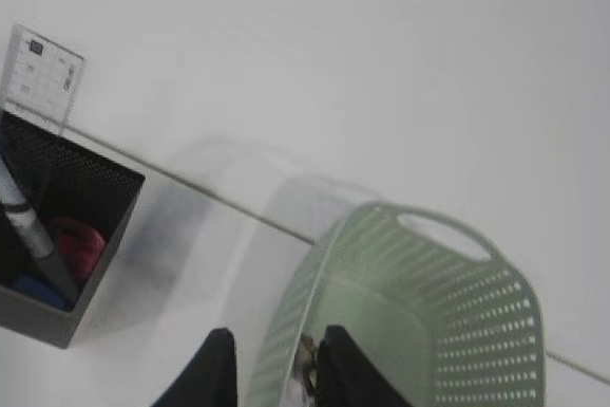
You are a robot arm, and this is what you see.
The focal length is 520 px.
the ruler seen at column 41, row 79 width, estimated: 3 cm.
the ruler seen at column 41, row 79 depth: 21 cm.
